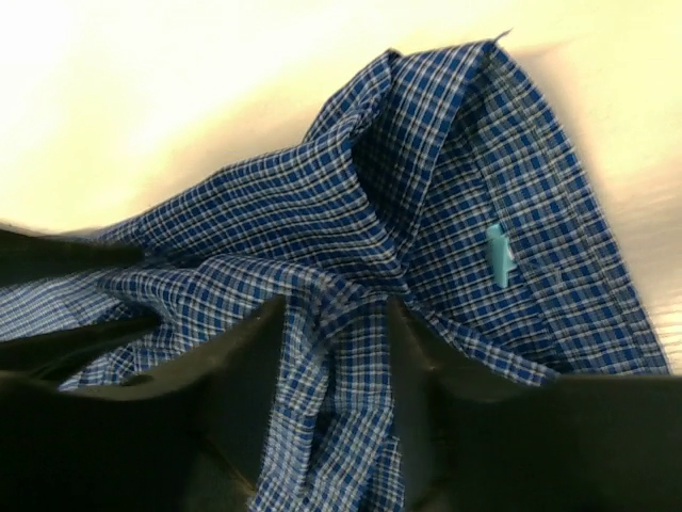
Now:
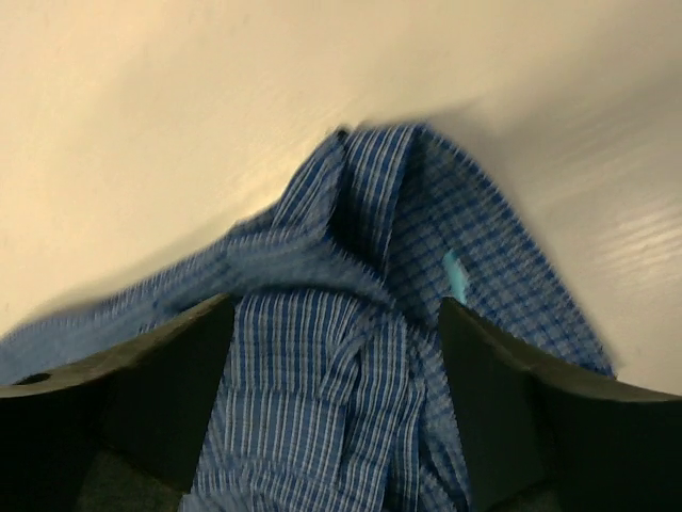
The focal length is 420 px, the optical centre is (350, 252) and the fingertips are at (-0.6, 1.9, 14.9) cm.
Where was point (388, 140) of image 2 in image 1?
[450, 56]
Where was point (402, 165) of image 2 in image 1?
[461, 91]
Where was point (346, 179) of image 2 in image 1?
[391, 101]
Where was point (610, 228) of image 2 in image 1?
out of view
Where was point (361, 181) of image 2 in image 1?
[408, 106]
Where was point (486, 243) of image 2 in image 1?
[546, 216]
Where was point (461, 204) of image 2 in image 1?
[524, 161]
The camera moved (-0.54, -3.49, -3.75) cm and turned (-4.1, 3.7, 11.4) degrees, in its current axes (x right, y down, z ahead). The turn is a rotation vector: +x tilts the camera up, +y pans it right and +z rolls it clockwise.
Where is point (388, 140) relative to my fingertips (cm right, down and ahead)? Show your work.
Match in image 1: (450, 56)
Lens distortion: small
With the camera's turn undone = (450, 56) rotated by (4.1, -3.7, -11.4) degrees = (381, 7)
Parallax in y = 7 - 140 = -133 px
Pixels from centre = 7 - 252 = -245 px
Depth = (focal length * move down - pixels from centre * move ahead) / parallax = (420 * (-3.49) - (-245) * (-3.75)) / (-133) = (-1465.8 - 918.75) / (-133) = -2384.55 / (-133) = 17.9 cm
Right of the camera = (x - centre x) * depth / focal length = (388 - 350) * 17.9 / 420 = 1.6 cm
Down from the camera = (y - centre y) * depth / focal length = (140 - 252) * 17.9 / 420 = -4.8 cm
From the fingertips = (right, down, depth) - fingertips = (1.6, -4.8, 17.9) - (-0.6, 1.9, 14.9) = (2.2, -6.7, 3.0) cm
Between the fingers? no
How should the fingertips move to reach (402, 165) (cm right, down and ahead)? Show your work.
Match in image 1: (461, 91)
Lens distortion: small
With the camera's turn undone = (461, 91) rotated by (4.1, -3.7, -11.4) degrees = (398, 41)
Parallax in y = 41 - 165 = -124 px
Pixels from centre = 41 - 252 = -211 px
Depth = (focal length * move down - pixels from centre * move ahead) / parallax = (420 * (-3.49) - (-211) * (-3.75)) / (-124) = (-1465.8 - 791.25) / (-124) = -2257.05 / (-124) = 18.2 cm
Right of the camera = (x - centre x) * depth / focal length = (402 - 350) * 18.2 / 420 = 2.3 cm
Down from the camera = (y - centre y) * depth / focal length = (165 - 252) * 18.2 / 420 = -3.8 cm
From the fingertips = (right, down, depth) - fingertips = (2.3, -3.8, 18.2) - (-0.6, 1.9, 14.9) = (2.9, -5.7, 3.3) cm
Between the fingers? no
